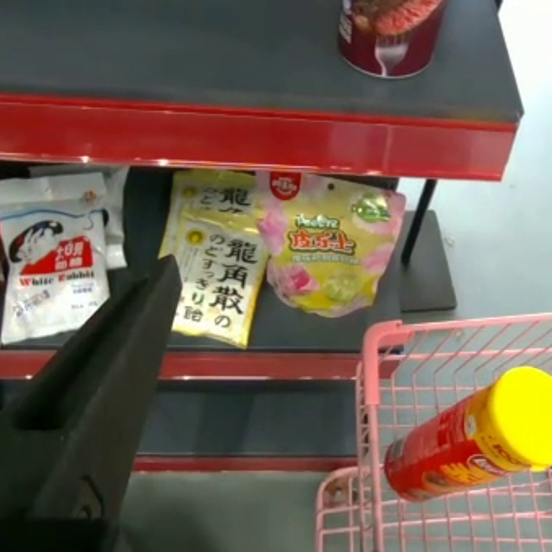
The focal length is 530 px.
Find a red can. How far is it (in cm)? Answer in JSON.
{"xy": [484, 438], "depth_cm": 37.6}
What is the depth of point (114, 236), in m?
0.723
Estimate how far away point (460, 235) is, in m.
1.524
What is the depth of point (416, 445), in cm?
47.6
